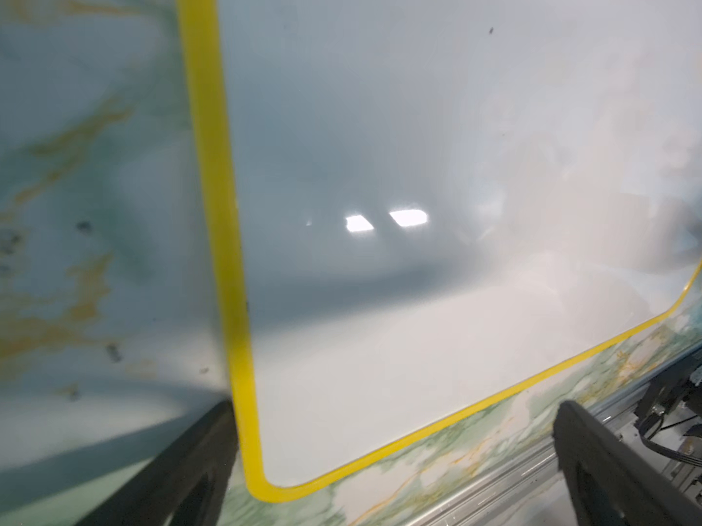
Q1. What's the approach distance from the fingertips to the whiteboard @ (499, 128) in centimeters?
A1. approximately 3.6 cm

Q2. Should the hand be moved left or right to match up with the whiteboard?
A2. right

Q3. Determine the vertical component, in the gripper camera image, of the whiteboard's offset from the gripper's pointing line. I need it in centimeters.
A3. up: 7.1 cm

